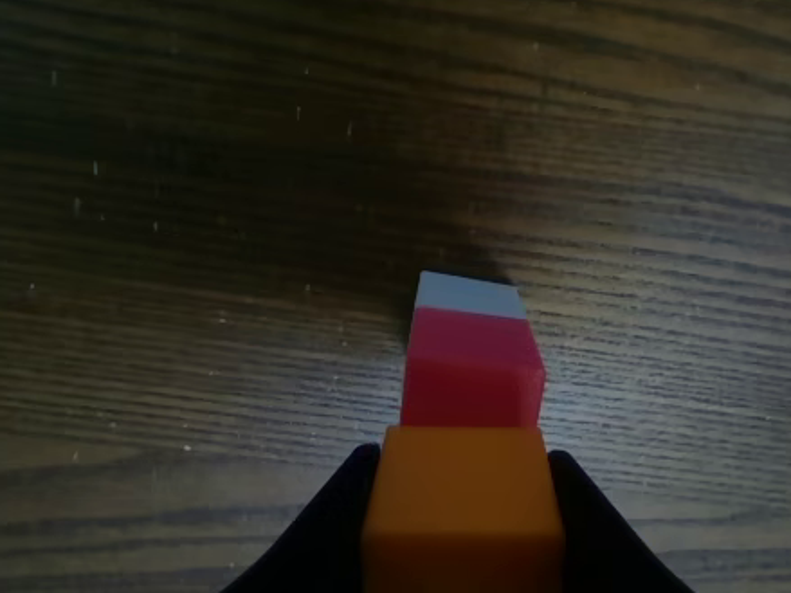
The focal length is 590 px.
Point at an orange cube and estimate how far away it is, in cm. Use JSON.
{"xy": [462, 520], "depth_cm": 7.2}
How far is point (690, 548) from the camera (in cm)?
17.9
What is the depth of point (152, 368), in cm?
16.2
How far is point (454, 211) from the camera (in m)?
0.151
